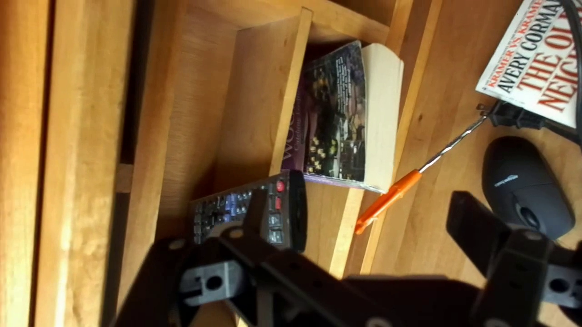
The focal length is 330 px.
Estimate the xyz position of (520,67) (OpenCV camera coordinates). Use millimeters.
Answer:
(218, -94, 321)

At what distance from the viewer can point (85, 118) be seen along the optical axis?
141 mm

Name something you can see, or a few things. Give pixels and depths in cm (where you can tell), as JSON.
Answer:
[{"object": "thin shelf", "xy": [291, 91], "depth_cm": 25.1}, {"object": "remote control", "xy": [243, 208]}, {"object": "thick paperback", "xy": [336, 122], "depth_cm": 27.8}]

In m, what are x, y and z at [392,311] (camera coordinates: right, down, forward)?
(0.024, 0.036, 0.082)

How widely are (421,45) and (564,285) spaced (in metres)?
0.380

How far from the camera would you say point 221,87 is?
0.367 m

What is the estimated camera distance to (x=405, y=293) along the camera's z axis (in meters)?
0.090

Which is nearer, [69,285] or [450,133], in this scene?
[69,285]

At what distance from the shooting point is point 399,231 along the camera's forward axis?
0.460m

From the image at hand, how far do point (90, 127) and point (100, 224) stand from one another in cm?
4.6

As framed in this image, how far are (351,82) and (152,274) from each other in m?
0.207

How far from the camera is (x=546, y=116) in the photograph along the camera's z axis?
0.300 m

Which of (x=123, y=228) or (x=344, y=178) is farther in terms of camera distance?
(x=344, y=178)

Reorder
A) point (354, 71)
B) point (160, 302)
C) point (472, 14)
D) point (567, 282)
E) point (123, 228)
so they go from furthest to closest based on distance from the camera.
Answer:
point (472, 14)
point (354, 71)
point (123, 228)
point (567, 282)
point (160, 302)

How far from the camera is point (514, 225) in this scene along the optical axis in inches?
12.37

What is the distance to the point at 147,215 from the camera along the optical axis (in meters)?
0.224

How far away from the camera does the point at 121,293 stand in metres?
0.229

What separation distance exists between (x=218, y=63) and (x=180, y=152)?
0.339ft
